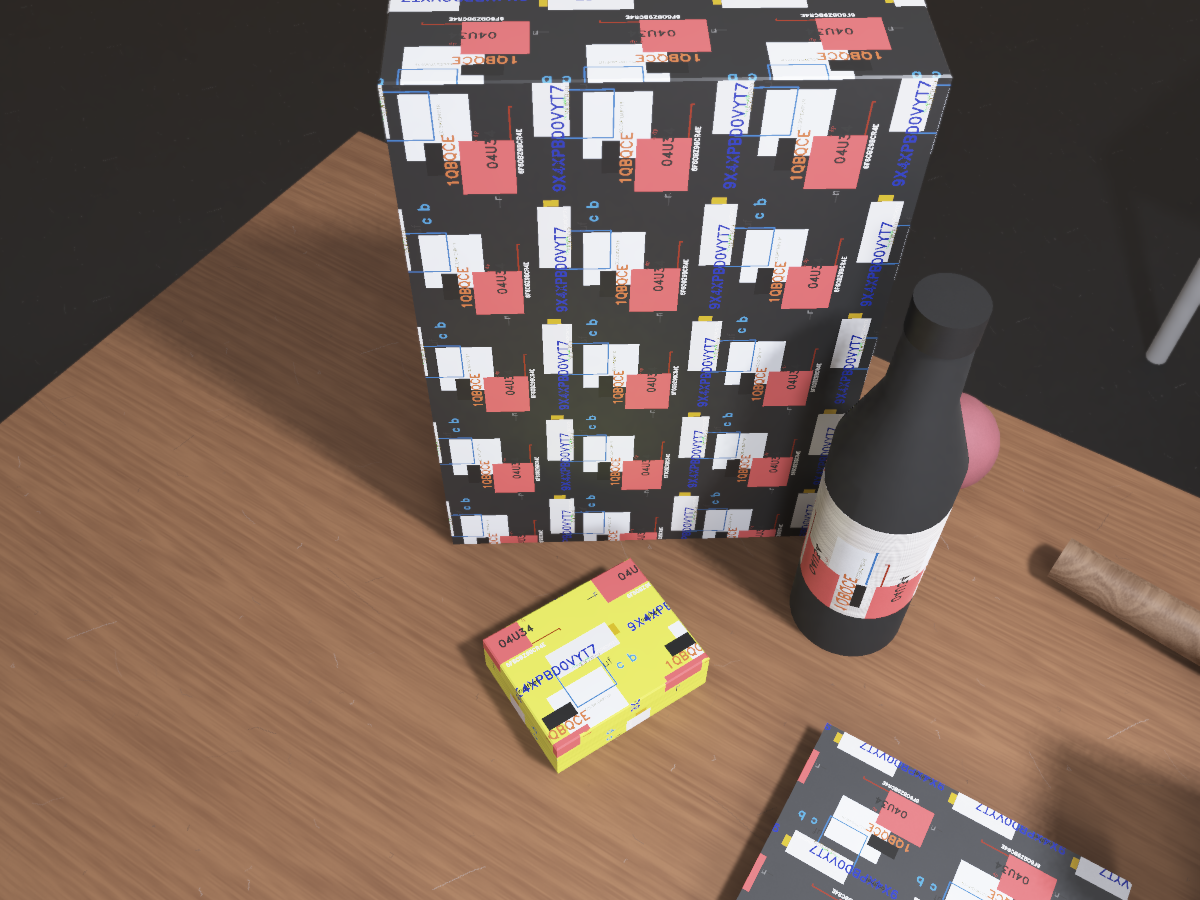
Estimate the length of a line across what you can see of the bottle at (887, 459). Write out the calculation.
Actual size ≈ 5.8 cm
Endpoints: (833, 436), (958, 490)
Apparent size = √((958 − 833)² + (490 − 436)²) = 136 px
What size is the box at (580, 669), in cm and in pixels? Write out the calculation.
Actual size ≈ 9.2 cm
Endpoints: (516, 709), (672, 612)
Apparent size = √((672 − 516)² + (709 − 612)²) = 184 px
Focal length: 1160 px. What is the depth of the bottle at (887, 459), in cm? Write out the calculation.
Depth = focal length × actual size ÷ apparent size = 1160 × 5.8 ÷ 136 = 49.5 cm
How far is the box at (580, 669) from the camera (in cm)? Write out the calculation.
Depth = focal length × actual size ÷ apparent size = 1160 × 9.2 ÷ 184 = 58.0 cm
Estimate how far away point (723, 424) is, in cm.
57.1
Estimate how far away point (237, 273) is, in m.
0.78
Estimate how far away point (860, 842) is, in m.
0.53
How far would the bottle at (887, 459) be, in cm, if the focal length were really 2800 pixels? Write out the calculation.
Depth = focal length × actual size ÷ apparent size = 2800 × 5.8 ÷ 136 = 119.4 cm
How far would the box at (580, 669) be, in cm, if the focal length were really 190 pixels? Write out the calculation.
Depth = focal length × actual size ÷ apparent size = 190 × 9.2 ÷ 184 = 9.5 cm
